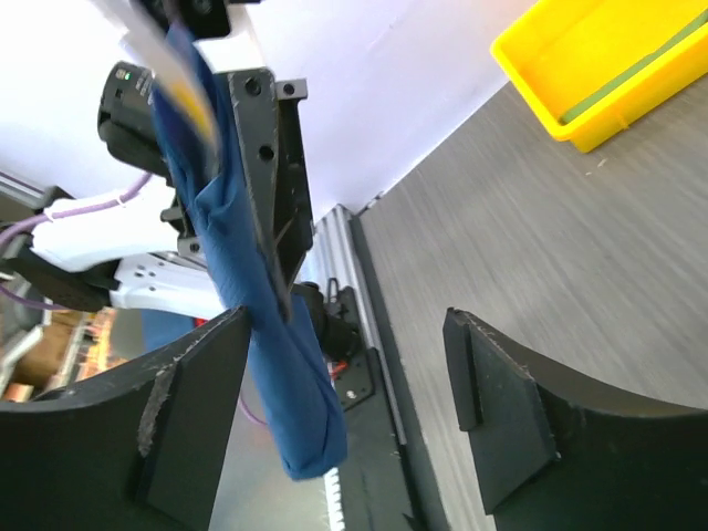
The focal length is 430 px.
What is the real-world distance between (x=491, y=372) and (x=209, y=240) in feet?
0.311

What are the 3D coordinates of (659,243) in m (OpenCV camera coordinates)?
(0.289, -0.020, 0.408)

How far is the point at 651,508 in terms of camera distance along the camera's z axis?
5.2cm

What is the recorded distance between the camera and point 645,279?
1.323 feet

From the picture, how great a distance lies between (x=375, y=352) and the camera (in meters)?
0.612

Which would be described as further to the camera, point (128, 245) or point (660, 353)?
point (128, 245)

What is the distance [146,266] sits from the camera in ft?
1.683

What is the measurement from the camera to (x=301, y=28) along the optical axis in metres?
0.611

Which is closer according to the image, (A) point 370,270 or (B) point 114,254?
(B) point 114,254

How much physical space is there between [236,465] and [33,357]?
3830 millimetres

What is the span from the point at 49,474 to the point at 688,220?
1.619 ft

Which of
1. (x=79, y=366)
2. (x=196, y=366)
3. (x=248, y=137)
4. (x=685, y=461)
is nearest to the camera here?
(x=685, y=461)

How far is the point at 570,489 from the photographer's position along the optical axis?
0.216 feet

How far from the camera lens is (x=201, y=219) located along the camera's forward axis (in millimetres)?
138

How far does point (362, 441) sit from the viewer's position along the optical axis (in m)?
0.561

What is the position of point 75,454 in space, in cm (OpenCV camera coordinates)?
(-3.7, 2.5, 5.7)

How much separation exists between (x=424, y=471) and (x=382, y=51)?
22.78 inches
